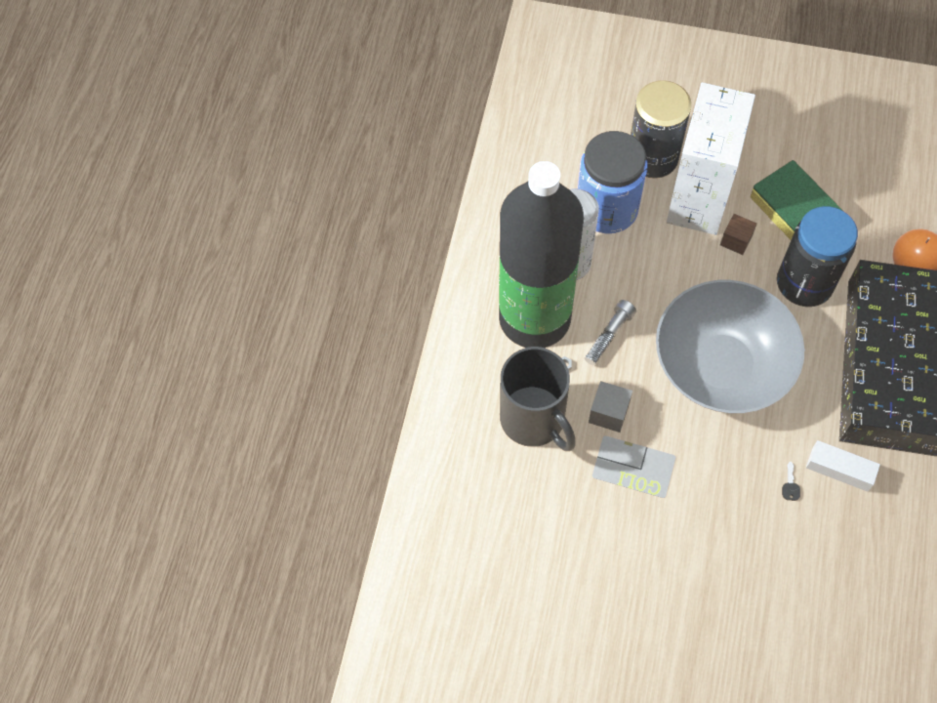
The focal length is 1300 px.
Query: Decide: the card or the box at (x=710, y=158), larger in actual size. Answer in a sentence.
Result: Comparing the real dimensions of the card and the box at (x=710, y=158), the bigger is the box.
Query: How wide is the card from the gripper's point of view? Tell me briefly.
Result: The card measures 0.05 m across.
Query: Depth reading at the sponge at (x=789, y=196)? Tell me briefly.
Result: The scene depth at the sponge at (x=789, y=196) is 1.60 m.
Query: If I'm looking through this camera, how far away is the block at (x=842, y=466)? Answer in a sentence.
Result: Relative to the camera, the block at (x=842, y=466) sits at a depth of 1.45 m.
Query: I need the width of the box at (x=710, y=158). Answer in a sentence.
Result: The physical width of the box at (x=710, y=158) comes out to 0.06 m.
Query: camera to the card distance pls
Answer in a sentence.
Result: Seen from the camera, the card lies at a depth of 1.48 m.
